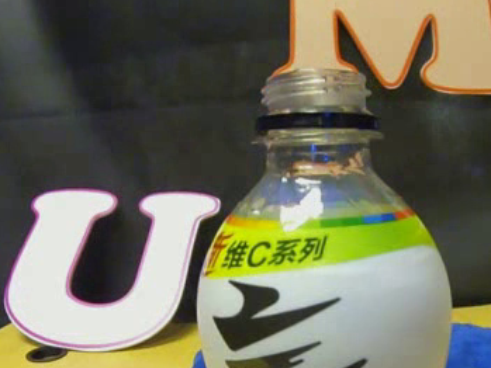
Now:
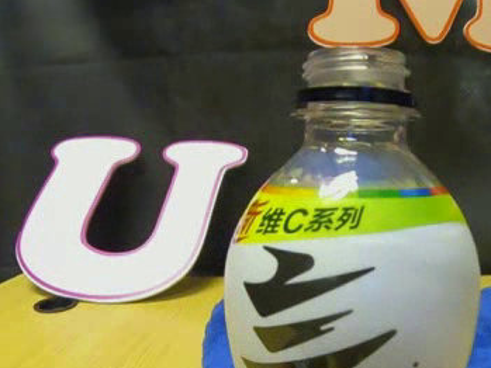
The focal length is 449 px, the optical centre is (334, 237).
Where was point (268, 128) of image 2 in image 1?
[237, 176]
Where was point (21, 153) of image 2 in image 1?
[3, 207]
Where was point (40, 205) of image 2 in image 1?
[24, 258]
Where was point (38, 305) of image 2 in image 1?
[30, 355]
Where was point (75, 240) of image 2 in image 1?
[60, 292]
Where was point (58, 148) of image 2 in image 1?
[38, 201]
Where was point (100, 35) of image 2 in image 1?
[73, 89]
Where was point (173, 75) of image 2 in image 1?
[145, 127]
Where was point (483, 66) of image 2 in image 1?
[440, 107]
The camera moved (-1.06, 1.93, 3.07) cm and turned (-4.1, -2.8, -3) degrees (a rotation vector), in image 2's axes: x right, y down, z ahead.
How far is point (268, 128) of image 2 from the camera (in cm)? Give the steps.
Same point in image 1: (237, 176)
Lens distortion: too large to triangulate
Estimated depth ≈ 56.9 cm
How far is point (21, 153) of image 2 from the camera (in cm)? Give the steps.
Same point in image 1: (3, 207)
Lens distortion: too large to triangulate
Estimated depth ≈ 54.4 cm
